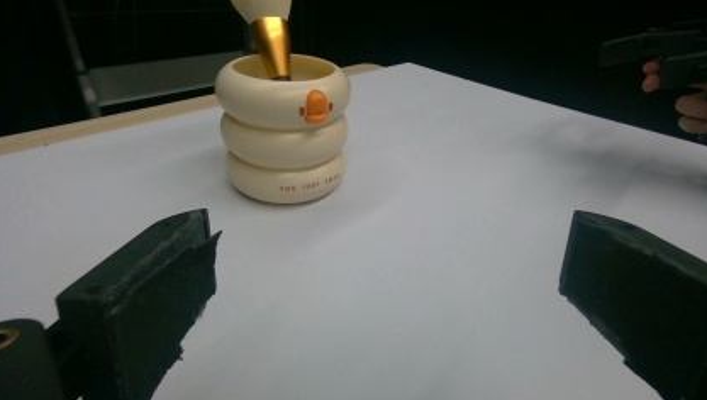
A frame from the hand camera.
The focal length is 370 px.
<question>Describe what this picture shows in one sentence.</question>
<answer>A cream-coloured ringed cup with an orange beak-like decoration holds a brush on a white tabletop, seen between the open dark jaws of a gripper.</answer>
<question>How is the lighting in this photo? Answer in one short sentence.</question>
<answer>The lighting is dim, with a very dark background behind the pale table.</answer>
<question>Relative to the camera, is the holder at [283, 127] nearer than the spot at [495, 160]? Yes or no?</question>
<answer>yes</answer>
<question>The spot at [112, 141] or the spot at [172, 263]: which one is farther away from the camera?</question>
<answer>the spot at [112, 141]</answer>
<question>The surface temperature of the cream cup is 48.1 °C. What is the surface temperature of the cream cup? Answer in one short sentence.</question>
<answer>The cream cup's surface temperature is 48.1 °C.</answer>
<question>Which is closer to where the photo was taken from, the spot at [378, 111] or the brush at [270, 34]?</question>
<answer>the brush at [270, 34]</answer>
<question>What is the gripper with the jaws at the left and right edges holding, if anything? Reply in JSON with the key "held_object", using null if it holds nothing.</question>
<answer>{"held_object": null}</answer>
